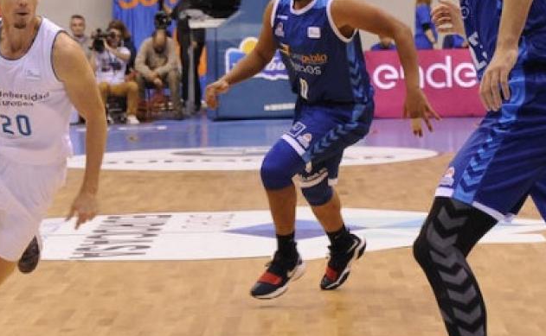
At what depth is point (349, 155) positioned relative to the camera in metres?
15.9

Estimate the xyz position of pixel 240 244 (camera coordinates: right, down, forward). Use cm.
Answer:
(-21, 49, 961)

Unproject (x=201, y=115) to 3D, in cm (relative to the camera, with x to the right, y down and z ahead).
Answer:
(-110, -81, 2279)

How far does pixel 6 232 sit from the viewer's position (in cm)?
660

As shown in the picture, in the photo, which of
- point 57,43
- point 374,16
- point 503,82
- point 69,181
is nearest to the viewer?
point 503,82

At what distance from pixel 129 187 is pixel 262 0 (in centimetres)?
829

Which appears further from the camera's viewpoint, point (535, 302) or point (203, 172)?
point (203, 172)

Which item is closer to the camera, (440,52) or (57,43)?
(57,43)

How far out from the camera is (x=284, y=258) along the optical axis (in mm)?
7757

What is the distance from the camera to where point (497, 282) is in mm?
7974

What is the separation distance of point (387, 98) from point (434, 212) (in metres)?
16.6

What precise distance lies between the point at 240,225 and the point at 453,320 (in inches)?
234

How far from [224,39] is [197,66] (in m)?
2.54

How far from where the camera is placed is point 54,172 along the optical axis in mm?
6645

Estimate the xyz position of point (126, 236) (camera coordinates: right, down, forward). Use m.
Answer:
(-0.99, 0.46, 10.11)

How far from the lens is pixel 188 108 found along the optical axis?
22.8 m

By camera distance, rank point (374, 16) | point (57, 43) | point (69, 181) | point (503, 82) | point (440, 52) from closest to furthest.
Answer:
point (503, 82)
point (57, 43)
point (374, 16)
point (69, 181)
point (440, 52)

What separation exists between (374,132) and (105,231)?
29.5 ft

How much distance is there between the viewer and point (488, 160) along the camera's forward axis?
4672mm

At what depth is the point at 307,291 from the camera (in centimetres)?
801

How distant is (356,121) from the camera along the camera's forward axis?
793 centimetres

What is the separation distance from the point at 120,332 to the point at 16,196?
32.1 inches

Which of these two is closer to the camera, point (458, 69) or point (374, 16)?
point (374, 16)
